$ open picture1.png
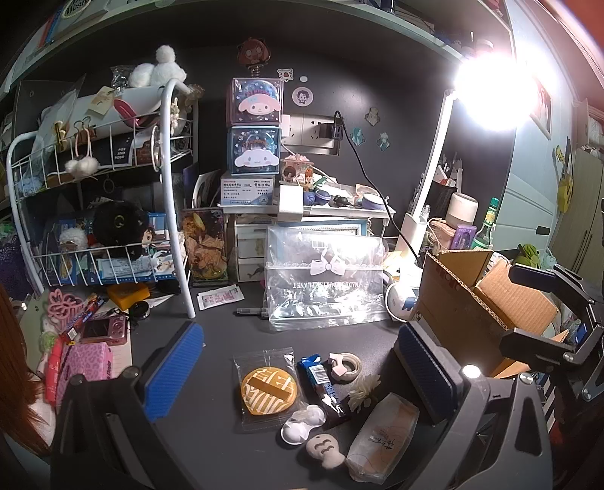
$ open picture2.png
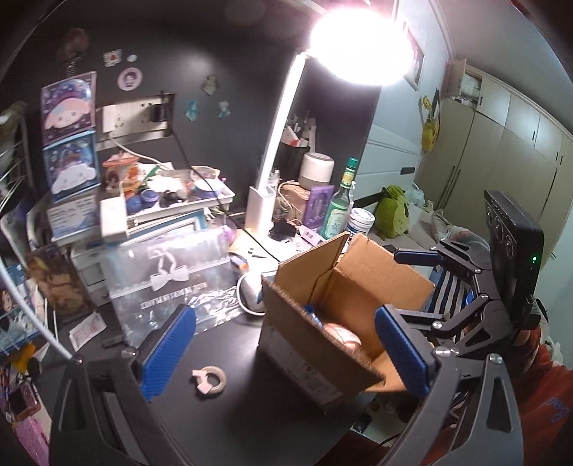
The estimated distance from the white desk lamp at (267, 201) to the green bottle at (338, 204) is 17.5cm.
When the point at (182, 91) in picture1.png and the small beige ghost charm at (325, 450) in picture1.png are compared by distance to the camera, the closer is the small beige ghost charm at (325, 450) in picture1.png.
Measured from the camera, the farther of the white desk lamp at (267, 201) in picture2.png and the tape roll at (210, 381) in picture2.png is the white desk lamp.
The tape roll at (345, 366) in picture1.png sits 30.0cm from the camera.
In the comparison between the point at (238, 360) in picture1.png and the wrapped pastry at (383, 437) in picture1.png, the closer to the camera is the wrapped pastry at (383, 437) in picture1.png.
